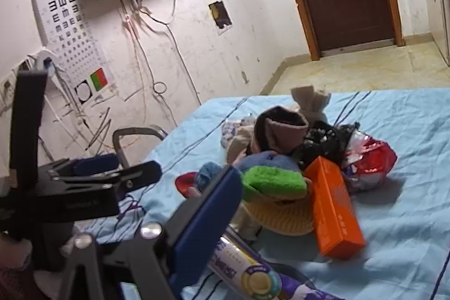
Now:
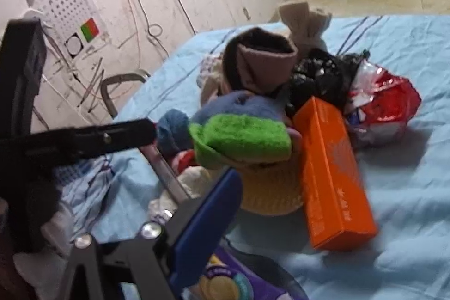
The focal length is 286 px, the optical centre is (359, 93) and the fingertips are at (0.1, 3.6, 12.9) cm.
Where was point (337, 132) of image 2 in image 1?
[337, 180]
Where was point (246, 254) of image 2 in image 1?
[273, 263]
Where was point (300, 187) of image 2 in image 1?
[311, 216]
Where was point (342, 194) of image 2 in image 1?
[341, 218]
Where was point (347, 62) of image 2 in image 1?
[343, 131]
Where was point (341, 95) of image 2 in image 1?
[339, 155]
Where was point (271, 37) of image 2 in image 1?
[289, 113]
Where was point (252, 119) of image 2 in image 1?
[279, 169]
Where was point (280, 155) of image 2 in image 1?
[298, 194]
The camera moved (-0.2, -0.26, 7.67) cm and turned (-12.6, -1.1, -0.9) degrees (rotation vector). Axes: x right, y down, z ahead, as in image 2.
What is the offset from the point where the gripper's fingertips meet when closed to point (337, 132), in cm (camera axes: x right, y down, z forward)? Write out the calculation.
Same point in image 1: (337, 180)
Lens distortion: too large to triangulate
Estimated depth: about 16.5 cm
Right of the camera = (x - centre x) * depth / focal length = (337 - 359) * 16.5 / 286 = -1.3 cm
Down from the camera = (y - centre y) * depth / focal length = (132 - 93) * 16.5 / 286 = 2.2 cm
From the fingertips = (right, down, depth) - fingertips = (-1.3, 2.2, 16.5) - (0.1, 3.6, 12.9) = (-1.4, -1.4, 3.6) cm
If I closed now, would that point be between the fingertips? no
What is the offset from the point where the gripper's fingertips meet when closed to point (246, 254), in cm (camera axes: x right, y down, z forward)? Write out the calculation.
Same point in image 1: (273, 263)
Lens distortion: too large to triangulate
Estimated depth: about 13.1 cm
Right of the camera: about -6.2 cm
Down from the camera: about 8.9 cm
From the fingertips = (right, down, depth) - fingertips = (-6.2, 8.9, 13.1) - (0.1, 3.6, 12.9) = (-6.3, 5.3, 0.2) cm
If I closed now, would that point be between the fingertips? no
